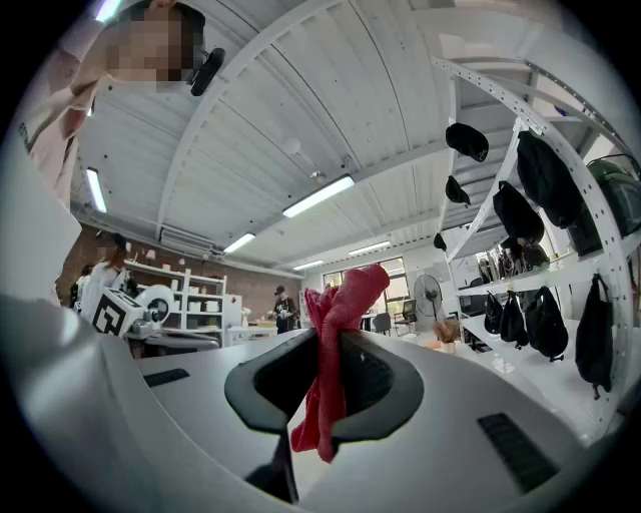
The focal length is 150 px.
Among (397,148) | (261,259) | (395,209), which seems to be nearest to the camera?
(397,148)

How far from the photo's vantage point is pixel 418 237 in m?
4.61

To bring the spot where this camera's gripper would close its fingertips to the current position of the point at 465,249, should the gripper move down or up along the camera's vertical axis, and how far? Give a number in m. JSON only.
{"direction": "up", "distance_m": 0.115}

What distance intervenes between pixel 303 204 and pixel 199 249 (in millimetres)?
3155

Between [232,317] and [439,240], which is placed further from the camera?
[232,317]

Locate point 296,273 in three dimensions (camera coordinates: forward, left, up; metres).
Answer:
(5.744, 1.202, -0.655)

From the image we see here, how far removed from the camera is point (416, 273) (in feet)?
14.68

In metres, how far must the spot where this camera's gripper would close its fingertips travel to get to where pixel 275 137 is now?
2.08

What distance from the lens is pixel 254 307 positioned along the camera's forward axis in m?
4.61

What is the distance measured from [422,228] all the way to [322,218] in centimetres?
301.1

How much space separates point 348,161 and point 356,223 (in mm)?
1785

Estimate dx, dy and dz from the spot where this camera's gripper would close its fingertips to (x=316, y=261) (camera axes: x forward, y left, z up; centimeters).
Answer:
(486.9, 35.9, -10.9)

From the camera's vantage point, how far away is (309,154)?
69.10 inches

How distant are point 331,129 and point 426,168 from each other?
65.40 inches

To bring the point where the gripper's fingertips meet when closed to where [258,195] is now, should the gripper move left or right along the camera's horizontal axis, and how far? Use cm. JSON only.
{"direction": "left", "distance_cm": 116.6}

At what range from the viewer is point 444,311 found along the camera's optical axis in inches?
145.53

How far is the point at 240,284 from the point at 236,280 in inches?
7.41

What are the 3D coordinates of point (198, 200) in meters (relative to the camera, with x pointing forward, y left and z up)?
(2.125, 2.308, 0.987)

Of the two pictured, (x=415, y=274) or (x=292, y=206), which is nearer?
(x=292, y=206)

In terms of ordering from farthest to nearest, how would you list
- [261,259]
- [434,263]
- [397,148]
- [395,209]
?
[261,259] → [434,263] → [395,209] → [397,148]

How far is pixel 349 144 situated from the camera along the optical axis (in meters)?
1.65

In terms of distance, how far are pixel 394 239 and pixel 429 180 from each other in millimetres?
2544

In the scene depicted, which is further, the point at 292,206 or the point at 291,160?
the point at 292,206

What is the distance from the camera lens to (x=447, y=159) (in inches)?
70.25

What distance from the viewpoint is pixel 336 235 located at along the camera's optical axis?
13.306 ft

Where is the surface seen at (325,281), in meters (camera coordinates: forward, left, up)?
(5.463, 0.112, -0.911)

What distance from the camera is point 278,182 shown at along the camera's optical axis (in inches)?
84.40
